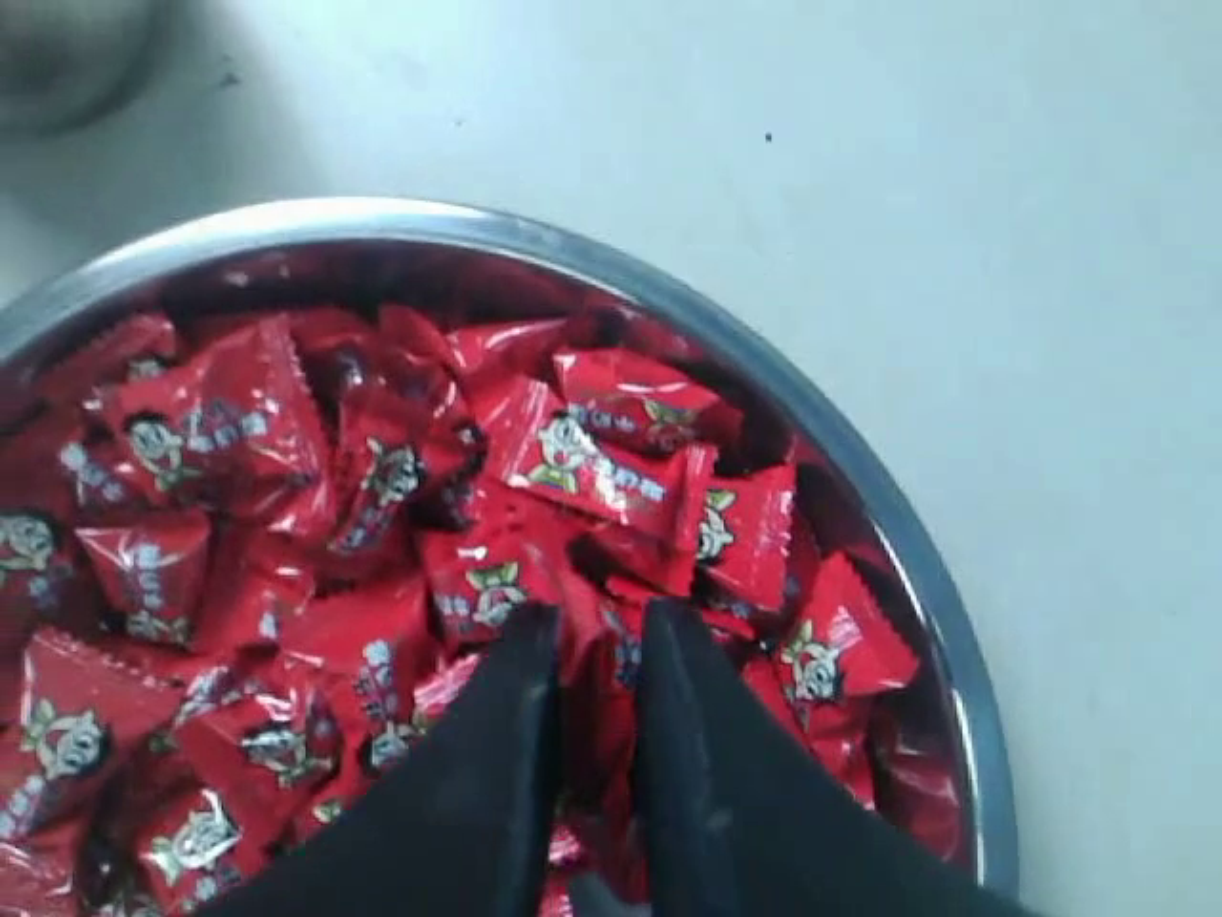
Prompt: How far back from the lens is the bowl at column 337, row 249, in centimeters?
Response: 18.1

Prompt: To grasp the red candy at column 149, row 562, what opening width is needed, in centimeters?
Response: 2.1

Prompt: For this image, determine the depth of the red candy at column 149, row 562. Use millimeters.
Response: 188

